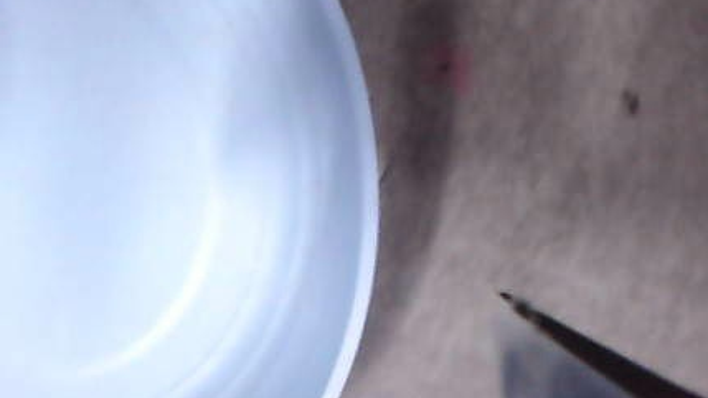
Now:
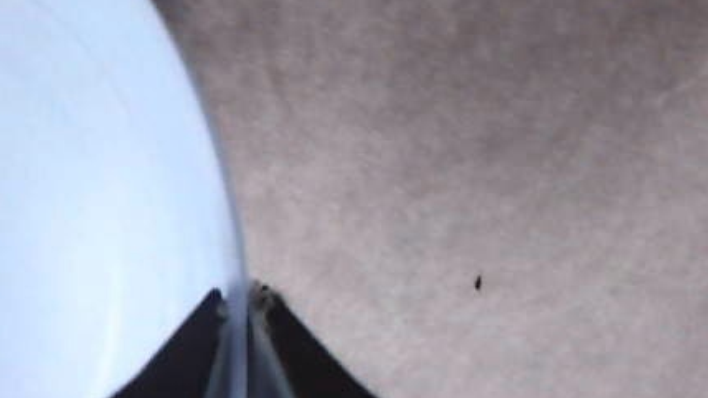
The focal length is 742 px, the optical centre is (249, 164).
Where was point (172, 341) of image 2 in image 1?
on the gripper
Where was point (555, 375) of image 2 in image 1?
out of view
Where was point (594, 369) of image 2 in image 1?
out of view
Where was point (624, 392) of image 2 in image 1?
out of view
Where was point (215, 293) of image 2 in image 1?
on the gripper
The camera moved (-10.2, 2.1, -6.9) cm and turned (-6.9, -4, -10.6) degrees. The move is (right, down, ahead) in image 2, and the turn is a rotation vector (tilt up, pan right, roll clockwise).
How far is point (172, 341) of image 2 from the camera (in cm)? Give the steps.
In image 1: it moves with the camera, so can't triangulate
Estimated depth ~ 10.8 cm
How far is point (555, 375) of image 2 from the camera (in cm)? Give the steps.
In image 1: out of view, so can't triangulate
Estimated depth ~ 27.4 cm
